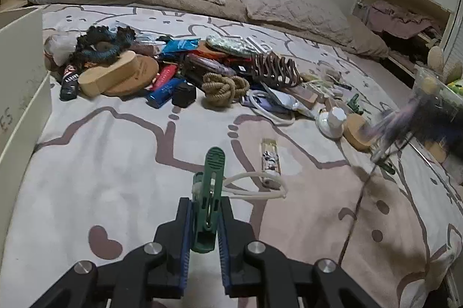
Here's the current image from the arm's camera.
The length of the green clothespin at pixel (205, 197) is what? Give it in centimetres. ~5.4 cm.
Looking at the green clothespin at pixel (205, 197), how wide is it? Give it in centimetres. ~1.4 cm.
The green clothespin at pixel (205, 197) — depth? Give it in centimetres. ~10.8 cm.
